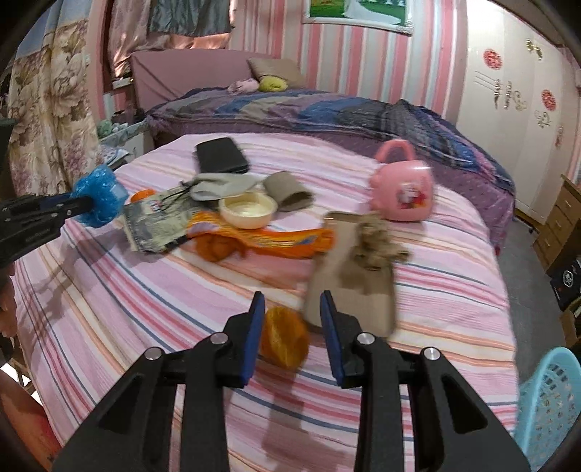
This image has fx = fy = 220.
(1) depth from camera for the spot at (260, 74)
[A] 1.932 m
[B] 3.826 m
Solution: [A]
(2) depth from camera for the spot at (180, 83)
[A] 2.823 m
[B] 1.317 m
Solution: [B]
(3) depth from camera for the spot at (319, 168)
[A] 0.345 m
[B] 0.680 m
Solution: [A]
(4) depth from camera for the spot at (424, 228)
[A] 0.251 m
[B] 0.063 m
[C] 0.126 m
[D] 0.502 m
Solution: [A]
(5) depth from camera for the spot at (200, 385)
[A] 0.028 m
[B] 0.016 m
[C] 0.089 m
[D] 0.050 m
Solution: [D]
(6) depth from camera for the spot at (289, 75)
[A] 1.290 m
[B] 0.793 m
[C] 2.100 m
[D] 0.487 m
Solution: [C]
